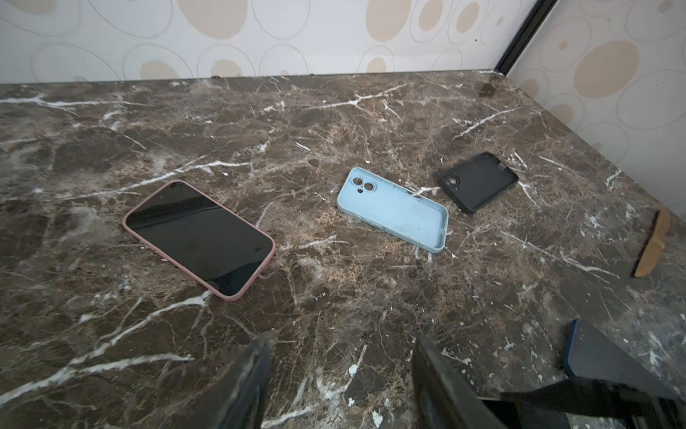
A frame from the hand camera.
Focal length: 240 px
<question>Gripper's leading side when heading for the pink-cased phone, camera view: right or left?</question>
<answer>Left.</answer>
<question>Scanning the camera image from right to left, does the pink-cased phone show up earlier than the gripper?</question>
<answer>No.</answer>
